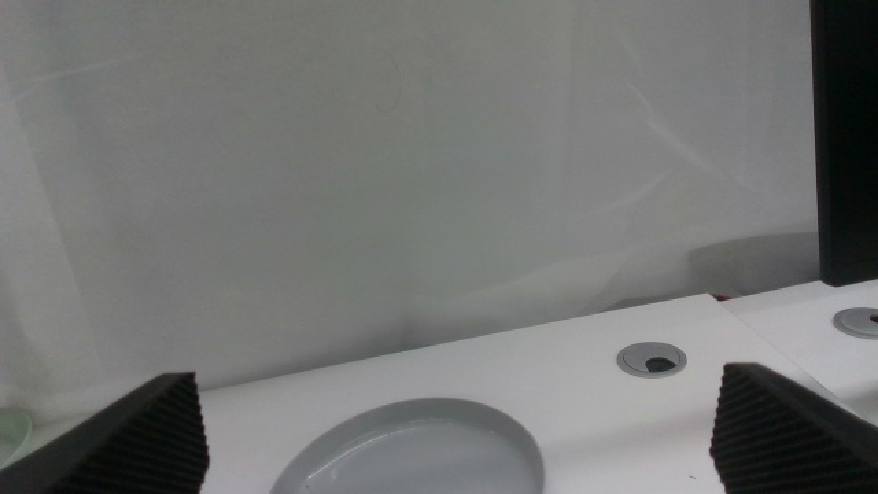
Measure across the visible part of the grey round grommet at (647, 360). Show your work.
Real span ≈ 5.6 cm
Endpoints: (618, 360), (686, 360)
Apparent span = 686 − 618 = 68 px
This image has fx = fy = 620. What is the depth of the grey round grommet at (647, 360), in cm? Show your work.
Depth = focal length × real span ÷ apparent span = 620 × 5.6 ÷ 68 = 51.1 cm
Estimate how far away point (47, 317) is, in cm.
57.7
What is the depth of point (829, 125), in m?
0.395
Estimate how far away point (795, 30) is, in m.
0.615
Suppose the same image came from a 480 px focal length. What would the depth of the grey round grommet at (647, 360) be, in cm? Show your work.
Depth = focal length × real span ÷ apparent span = 480 × 5.6 ÷ 68 = 39.5 cm
